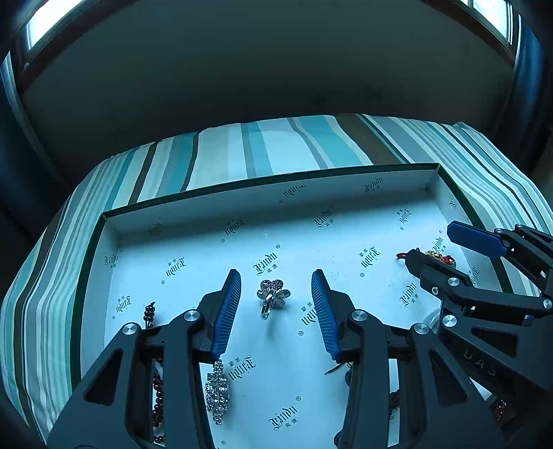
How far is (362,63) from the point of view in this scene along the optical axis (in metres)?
0.413

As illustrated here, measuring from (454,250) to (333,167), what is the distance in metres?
0.149

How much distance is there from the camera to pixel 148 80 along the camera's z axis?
0.360 metres

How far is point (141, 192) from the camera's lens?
23.5 centimetres

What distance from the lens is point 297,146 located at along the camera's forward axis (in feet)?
0.780

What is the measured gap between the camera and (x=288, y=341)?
0.116 meters

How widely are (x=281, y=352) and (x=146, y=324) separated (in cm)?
9.5

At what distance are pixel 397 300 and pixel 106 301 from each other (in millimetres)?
231

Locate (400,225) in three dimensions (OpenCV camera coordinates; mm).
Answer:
(106, 1, 161)

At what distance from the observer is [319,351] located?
11.1cm

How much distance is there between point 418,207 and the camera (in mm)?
170

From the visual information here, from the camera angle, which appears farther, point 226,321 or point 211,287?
point 211,287

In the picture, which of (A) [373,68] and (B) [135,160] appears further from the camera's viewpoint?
(A) [373,68]

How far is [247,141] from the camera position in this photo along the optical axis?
0.249 meters

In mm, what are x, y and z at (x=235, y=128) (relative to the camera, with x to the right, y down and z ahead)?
(-60, -139, 286)

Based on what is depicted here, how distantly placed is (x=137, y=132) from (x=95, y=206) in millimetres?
350

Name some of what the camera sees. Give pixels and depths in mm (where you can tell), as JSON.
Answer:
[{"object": "rhinestone strip", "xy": [217, 394], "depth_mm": 90}, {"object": "shallow white box", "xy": [179, 203], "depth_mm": 155}, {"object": "rhinestone flower ring", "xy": [272, 294]}]

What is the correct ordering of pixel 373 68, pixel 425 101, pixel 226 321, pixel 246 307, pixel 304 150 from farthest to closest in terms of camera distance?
1. pixel 425 101
2. pixel 373 68
3. pixel 304 150
4. pixel 246 307
5. pixel 226 321
